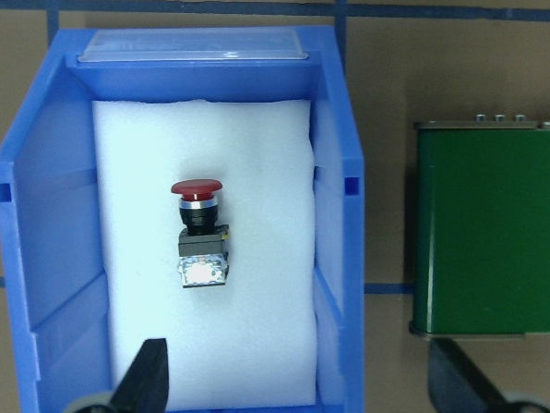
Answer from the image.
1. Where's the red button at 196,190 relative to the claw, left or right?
Left
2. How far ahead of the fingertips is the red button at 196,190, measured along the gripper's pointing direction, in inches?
6.2 in
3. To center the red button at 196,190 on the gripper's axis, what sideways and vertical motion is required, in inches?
Left 2.6 in, up 1.7 in
